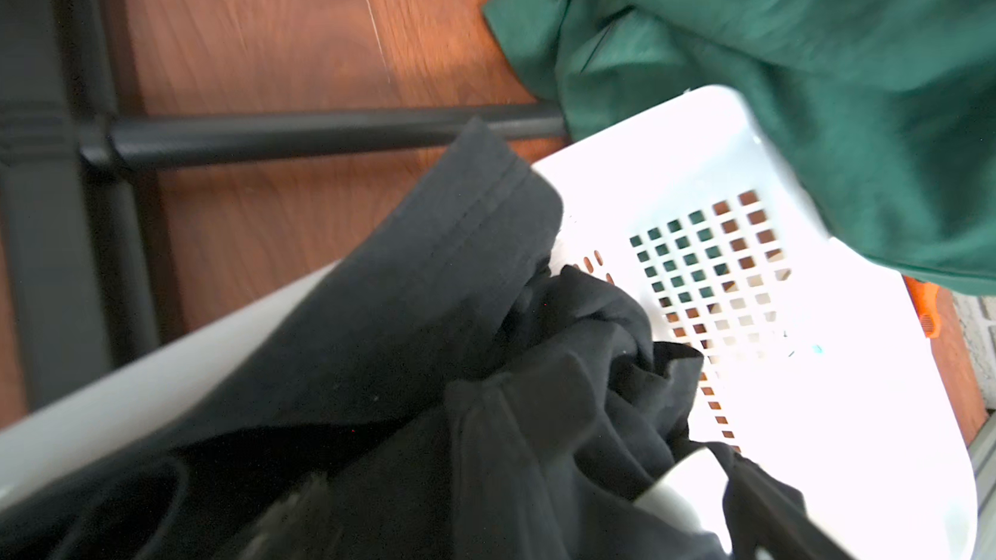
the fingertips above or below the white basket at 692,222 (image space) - Below.
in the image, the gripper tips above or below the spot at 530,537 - Above.
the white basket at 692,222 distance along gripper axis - 14cm.
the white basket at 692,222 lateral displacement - 9cm right.
